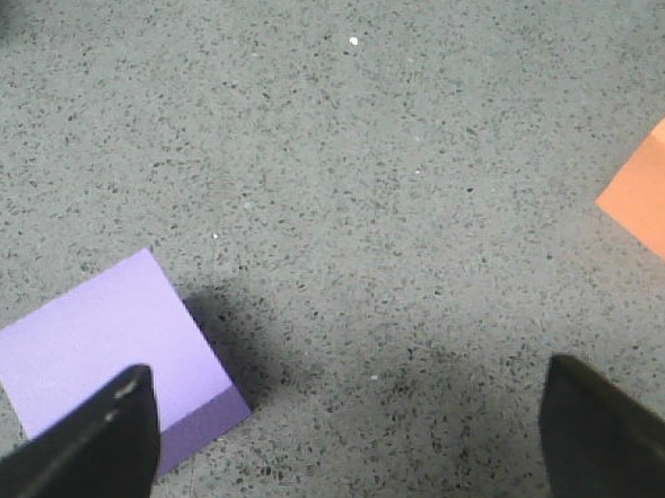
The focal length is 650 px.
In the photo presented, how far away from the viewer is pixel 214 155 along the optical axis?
31.6 cm

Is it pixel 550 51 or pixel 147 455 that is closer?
pixel 147 455

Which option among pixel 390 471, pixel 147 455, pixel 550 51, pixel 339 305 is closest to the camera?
pixel 147 455

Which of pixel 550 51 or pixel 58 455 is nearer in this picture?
pixel 58 455

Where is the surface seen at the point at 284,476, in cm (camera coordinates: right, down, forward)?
(-1.9, 9.0, 26.2)

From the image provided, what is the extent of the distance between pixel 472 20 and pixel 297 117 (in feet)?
0.37

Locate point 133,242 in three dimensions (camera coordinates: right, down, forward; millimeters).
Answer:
(-91, -3, 298)

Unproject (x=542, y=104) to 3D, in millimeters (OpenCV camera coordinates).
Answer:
(108, -75, 330)

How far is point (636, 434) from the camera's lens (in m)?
0.09

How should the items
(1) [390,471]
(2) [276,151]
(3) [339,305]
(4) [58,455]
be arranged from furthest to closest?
(2) [276,151] → (3) [339,305] → (1) [390,471] → (4) [58,455]

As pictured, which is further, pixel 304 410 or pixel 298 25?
pixel 298 25

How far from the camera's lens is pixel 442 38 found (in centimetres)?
34.6

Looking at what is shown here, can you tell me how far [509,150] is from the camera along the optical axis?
0.32 m

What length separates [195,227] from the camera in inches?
11.88

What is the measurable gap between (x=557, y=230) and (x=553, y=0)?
14.1 cm

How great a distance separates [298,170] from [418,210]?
6.1cm

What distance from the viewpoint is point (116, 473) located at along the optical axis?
9.8cm

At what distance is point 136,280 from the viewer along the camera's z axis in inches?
8.99

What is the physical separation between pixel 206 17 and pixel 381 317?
189mm

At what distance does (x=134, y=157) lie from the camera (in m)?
0.32

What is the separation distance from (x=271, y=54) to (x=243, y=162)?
6.6 centimetres

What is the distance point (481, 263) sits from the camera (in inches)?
11.68

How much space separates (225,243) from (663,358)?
0.656ft
